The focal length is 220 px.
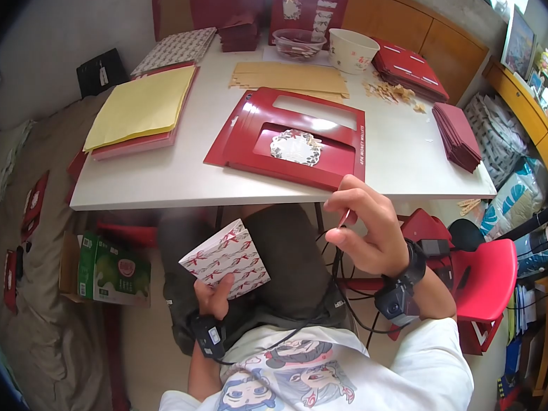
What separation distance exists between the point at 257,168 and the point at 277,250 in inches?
5.60

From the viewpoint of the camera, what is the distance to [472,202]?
2.835ft

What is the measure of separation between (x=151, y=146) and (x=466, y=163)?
60.8 centimetres

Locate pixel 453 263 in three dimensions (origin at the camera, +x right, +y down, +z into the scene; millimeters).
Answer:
(572, 186, 492)

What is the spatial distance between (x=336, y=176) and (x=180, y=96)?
0.297 metres

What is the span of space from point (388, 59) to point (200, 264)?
2.142 feet

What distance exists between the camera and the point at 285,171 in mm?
287

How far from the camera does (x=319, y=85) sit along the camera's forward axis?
15.88 inches

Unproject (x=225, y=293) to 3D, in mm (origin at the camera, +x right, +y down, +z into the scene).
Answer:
(-68, 122, 277)

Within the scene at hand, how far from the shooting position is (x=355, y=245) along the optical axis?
0.522ft

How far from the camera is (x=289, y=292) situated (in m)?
0.345

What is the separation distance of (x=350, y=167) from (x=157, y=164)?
0.979ft

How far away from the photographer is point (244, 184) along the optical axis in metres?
0.284

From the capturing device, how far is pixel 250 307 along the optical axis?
39.2 centimetres

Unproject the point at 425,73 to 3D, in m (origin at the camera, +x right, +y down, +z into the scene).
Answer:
(0.446, -0.401, 0.430)

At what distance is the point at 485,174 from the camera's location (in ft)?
1.081

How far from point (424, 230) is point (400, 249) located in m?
0.536

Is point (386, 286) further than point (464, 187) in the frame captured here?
No

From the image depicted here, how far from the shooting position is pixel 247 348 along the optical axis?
300 mm

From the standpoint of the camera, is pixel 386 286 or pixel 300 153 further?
pixel 300 153
